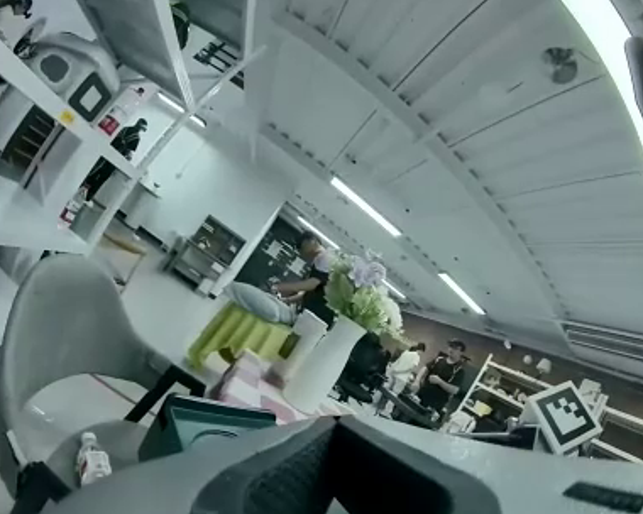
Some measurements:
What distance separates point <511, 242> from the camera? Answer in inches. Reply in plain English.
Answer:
Looking through the camera, point <511, 242> is about 98.3 in away.
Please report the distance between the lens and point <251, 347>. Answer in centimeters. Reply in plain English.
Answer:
Measured from the camera, point <251, 347> is 167.7 cm away.
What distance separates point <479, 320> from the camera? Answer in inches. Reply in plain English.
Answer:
The z-distance from the camera to point <479, 320> is 169.6 in.
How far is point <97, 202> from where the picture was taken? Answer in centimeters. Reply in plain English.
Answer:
Measured from the camera, point <97, 202> is 359.6 cm away.
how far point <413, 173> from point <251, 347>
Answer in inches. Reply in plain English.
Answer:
The Euclidean distance from point <413, 173> to point <251, 347> measures 104.5 in.
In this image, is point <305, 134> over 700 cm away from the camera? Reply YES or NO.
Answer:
NO
